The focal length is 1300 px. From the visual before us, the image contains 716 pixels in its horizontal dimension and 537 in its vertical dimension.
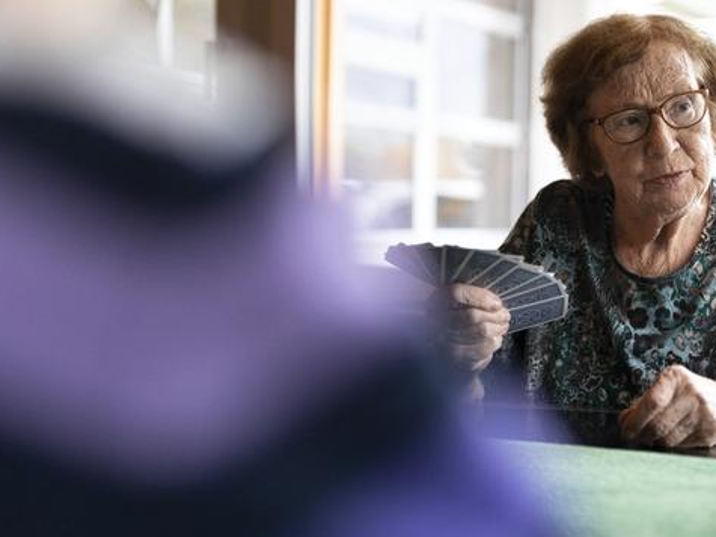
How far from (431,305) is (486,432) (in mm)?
453

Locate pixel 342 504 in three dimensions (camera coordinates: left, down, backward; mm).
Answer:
(8, 131, -722)

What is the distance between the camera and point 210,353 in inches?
27.8

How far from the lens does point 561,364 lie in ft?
6.87

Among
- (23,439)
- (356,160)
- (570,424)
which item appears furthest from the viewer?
(356,160)

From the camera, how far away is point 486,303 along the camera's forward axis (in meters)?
1.81

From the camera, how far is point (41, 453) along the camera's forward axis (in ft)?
2.04

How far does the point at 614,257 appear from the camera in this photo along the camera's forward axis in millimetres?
2150

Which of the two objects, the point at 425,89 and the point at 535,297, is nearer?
the point at 535,297

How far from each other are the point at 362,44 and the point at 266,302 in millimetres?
2910

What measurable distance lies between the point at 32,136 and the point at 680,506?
639 millimetres

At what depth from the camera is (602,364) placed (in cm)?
208

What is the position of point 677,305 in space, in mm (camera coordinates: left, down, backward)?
(-515, 60, -2059)

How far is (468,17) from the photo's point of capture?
3923mm

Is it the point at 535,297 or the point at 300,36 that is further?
the point at 300,36

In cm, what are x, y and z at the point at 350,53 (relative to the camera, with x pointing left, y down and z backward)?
(2, -59, -354)

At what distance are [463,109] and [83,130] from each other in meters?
3.39

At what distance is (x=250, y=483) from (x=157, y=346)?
0.09 meters

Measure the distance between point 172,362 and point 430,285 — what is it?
3.71 ft

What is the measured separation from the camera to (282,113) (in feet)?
2.69

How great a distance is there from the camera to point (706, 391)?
1509 millimetres

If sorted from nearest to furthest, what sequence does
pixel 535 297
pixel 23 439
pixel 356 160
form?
pixel 23 439
pixel 535 297
pixel 356 160
